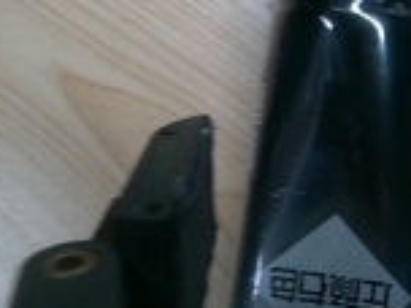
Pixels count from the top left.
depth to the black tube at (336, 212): 12.1 cm
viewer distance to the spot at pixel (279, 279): 12.3 cm
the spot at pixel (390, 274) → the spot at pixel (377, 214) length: 1.2 cm
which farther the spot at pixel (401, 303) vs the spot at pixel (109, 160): The spot at pixel (109, 160)
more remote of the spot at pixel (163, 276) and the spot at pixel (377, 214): The spot at pixel (377, 214)
